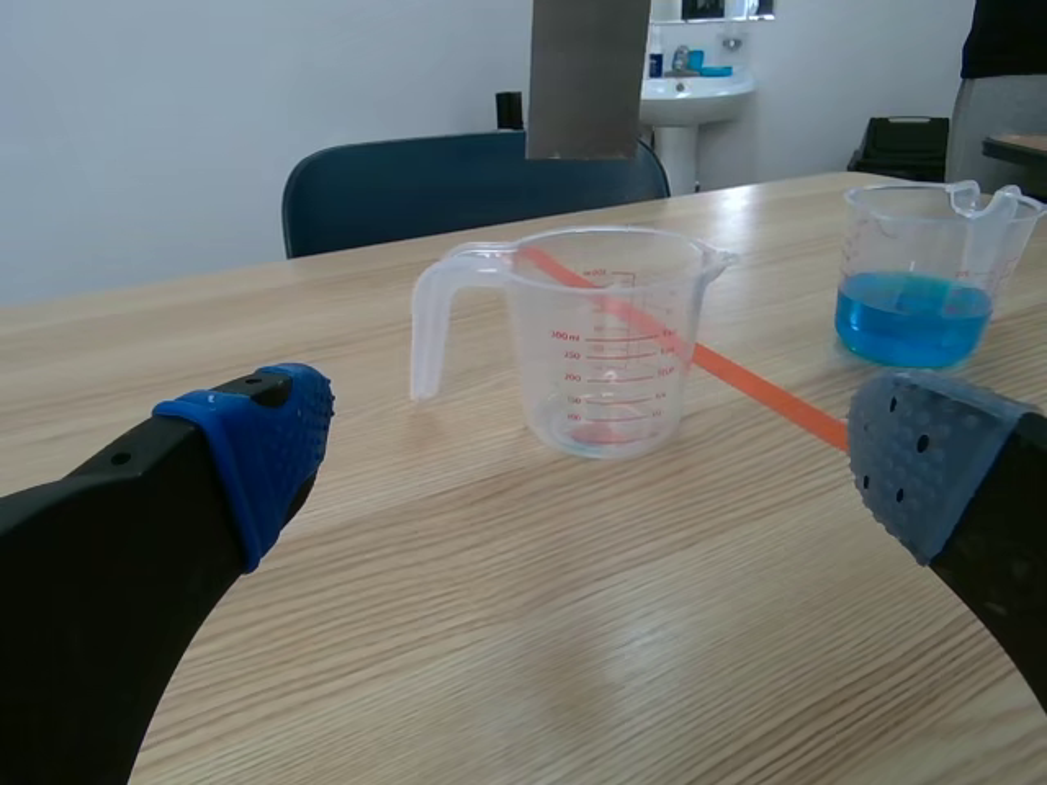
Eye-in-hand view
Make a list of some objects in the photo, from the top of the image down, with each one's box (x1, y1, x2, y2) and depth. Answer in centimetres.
1. white pedestal sink: [640, 74, 756, 195], 228.1 cm
2. dark blue chair: [283, 132, 669, 258], 67.8 cm
3. clear plastic measuring cup: [836, 182, 1044, 368], 32.2 cm
4. clear plastic measuring cup: [411, 227, 731, 458], 24.6 cm

